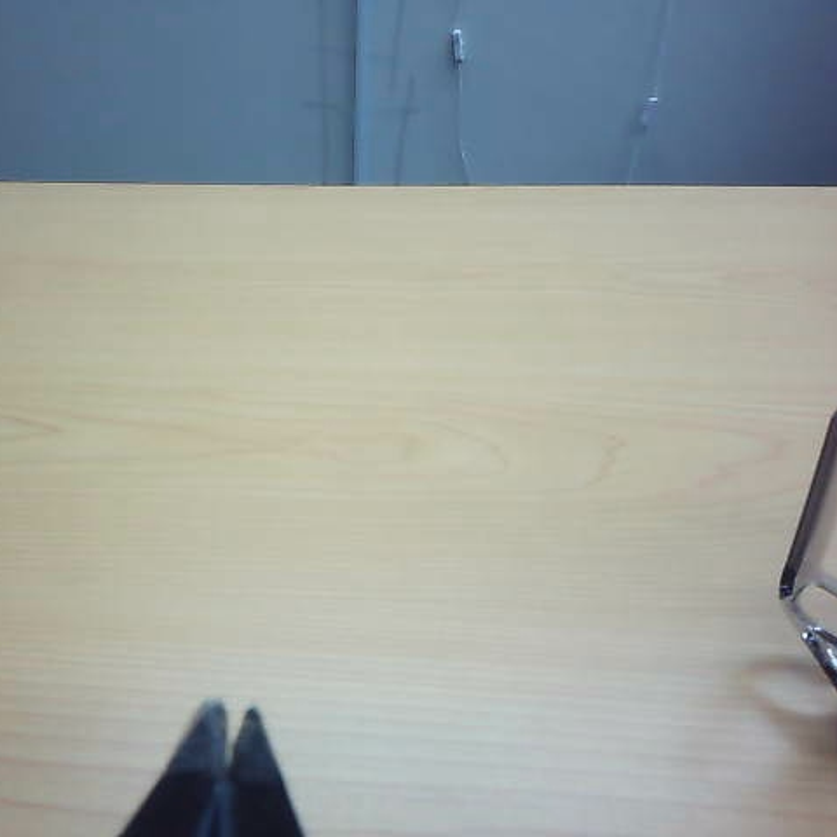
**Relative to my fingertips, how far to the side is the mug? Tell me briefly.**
The lateral move that lines the hand up with the mug is 0.168 metres right.

